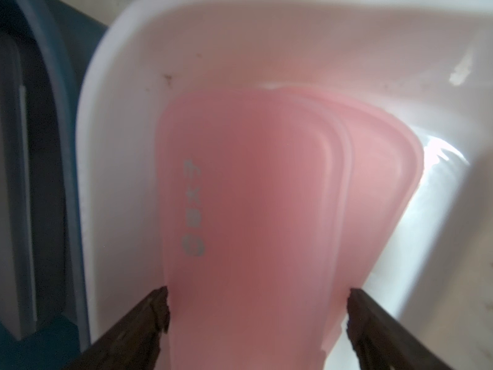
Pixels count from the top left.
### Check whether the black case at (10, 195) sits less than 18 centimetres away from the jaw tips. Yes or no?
yes

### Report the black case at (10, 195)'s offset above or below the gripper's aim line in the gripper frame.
3.5 centimetres up

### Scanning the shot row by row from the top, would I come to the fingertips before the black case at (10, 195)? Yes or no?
no

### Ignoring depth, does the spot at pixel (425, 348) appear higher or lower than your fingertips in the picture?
lower

